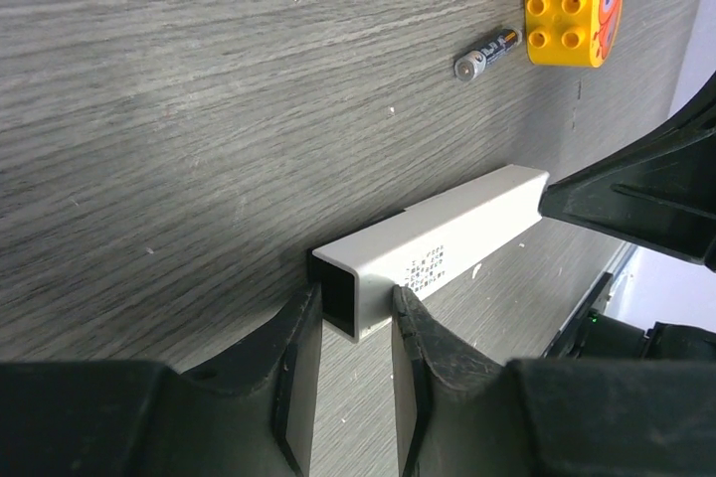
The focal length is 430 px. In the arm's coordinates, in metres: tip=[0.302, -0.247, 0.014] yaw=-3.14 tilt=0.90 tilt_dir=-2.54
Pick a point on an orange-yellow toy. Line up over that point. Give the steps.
Orange-yellow toy: at (572, 25)
Spot straight below the gripper: (350, 292)
Gap right in the picture: about 0.136 m
Gap up in the picture: about 0.090 m
Picture right, in the arm's axes = (cos(yaw), sin(yaw)) = (cos(-3.14), sin(-3.14)) = (-1.000, -0.002)
Picture up, in the arm's axes = (-sin(yaw), cos(yaw)) = (0.002, -1.000)
Move = gap right * picture right + gap up * picture up = 0.136 * (-1.000, -0.002) + 0.090 * (0.002, -1.000) = (-0.136, -0.090) m
Target = tip + move = (0.302, -0.247) + (-0.136, -0.090) = (0.166, -0.337) m
Distance to move = sqrt((-0.136)^2 + (-0.090)^2) = 0.163 m
Lined up before the move (within 0.02 m)? 0.163 >= 0.02, so no
